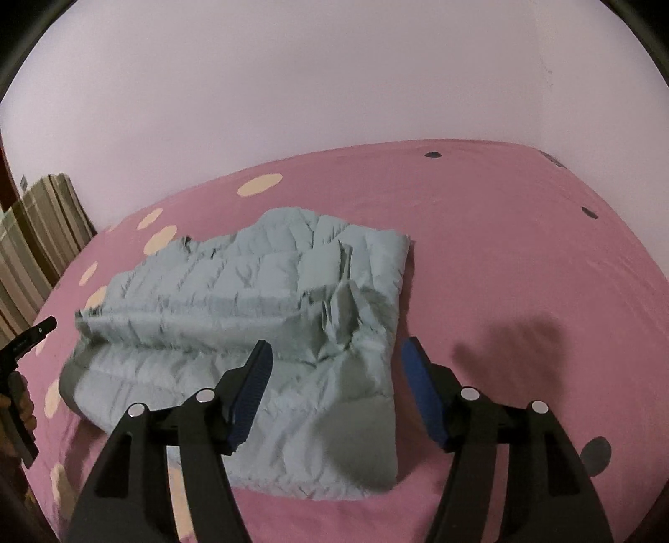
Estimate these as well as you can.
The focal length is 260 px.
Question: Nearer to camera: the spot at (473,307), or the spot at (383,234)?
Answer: The spot at (473,307).

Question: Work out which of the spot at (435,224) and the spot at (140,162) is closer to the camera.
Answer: The spot at (435,224).

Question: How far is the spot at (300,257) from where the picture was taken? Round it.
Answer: About 0.29 metres.

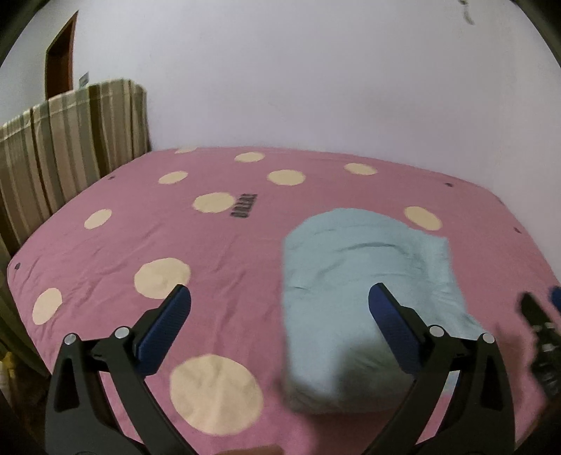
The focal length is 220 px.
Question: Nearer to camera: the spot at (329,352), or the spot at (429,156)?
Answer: The spot at (329,352).

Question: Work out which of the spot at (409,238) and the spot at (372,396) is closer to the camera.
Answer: The spot at (372,396).

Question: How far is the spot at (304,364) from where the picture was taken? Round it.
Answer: About 0.15 metres.

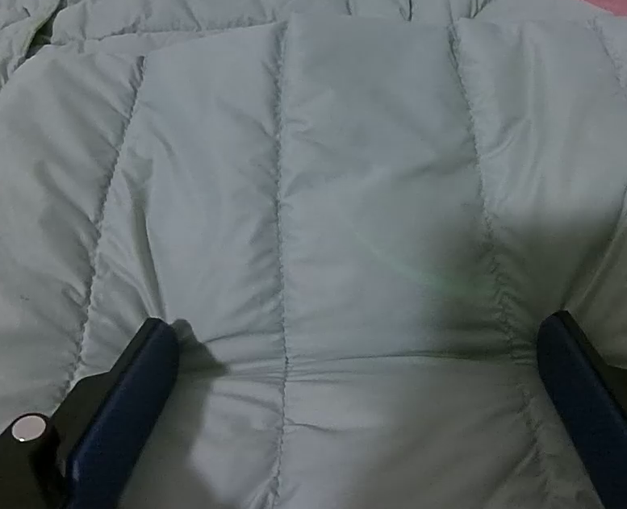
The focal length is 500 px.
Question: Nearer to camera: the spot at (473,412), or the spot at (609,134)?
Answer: The spot at (473,412).

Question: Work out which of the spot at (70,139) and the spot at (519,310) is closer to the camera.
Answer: The spot at (519,310).

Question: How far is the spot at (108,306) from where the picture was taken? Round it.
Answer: About 0.12 metres.

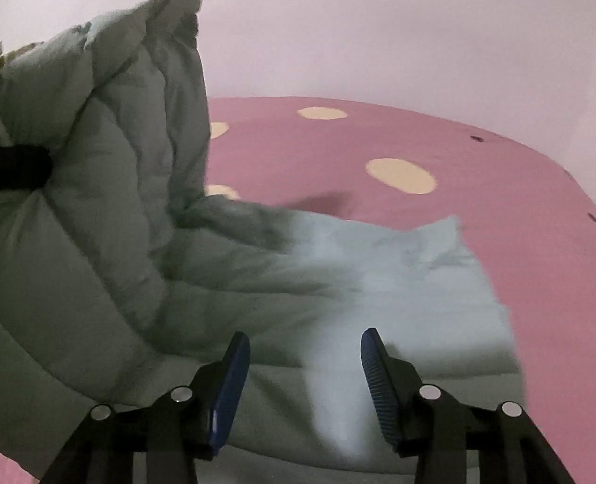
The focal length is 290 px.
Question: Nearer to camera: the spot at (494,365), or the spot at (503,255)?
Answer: The spot at (494,365).

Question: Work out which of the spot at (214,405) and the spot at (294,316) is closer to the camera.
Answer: The spot at (214,405).

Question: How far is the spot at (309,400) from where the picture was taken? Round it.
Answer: About 0.13 metres.

